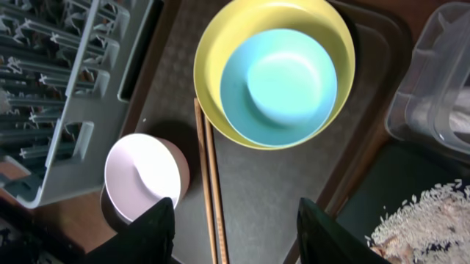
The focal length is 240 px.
Question: How wide does the light blue bowl at (x=280, y=86) measure? I need it in cm. Answer in a sentence.
Answer: The breadth of the light blue bowl at (x=280, y=86) is about 12.0 centimetres.

Question: Compute the depth of the yellow plate at (x=248, y=17) in camera coordinates. I need it in cm. Answer in a sentence.
Answer: Looking through the camera, the yellow plate at (x=248, y=17) is about 28.9 centimetres away.

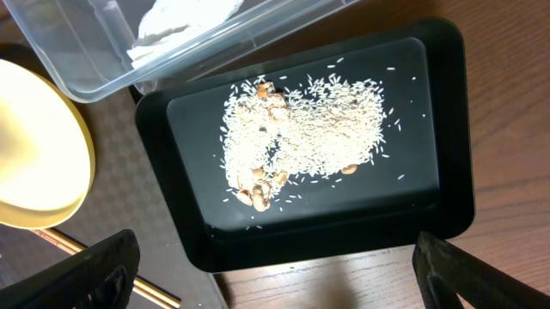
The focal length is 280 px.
Question: How wide does the black tray at (x=367, y=215) measure? I need it in cm. Answer in a sentence.
Answer: The breadth of the black tray at (x=367, y=215) is about 19.1 centimetres.

Question: Compute the depth of the black tray at (x=367, y=215) in camera coordinates. I need it in cm. Answer in a sentence.
Answer: Looking through the camera, the black tray at (x=367, y=215) is about 29.1 centimetres away.

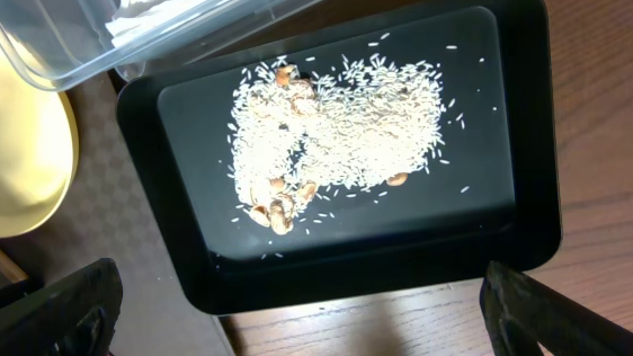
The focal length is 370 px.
Question: Compute the depth of the black tray at (x=420, y=239) in camera coordinates. I need it in cm. Answer in a sentence.
Answer: Looking through the camera, the black tray at (x=420, y=239) is about 29.1 centimetres away.

